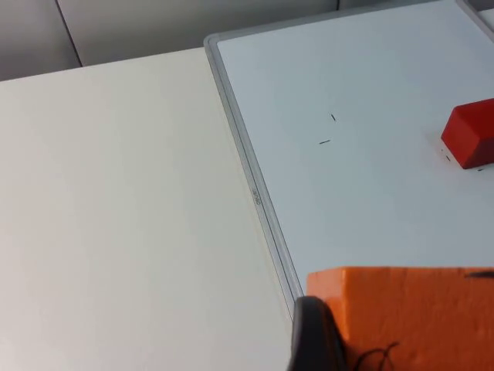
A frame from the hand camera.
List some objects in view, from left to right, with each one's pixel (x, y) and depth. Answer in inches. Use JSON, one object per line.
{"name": "whiteboard", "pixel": [343, 119], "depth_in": 22.7}
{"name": "red block", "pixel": [468, 132], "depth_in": 19.5}

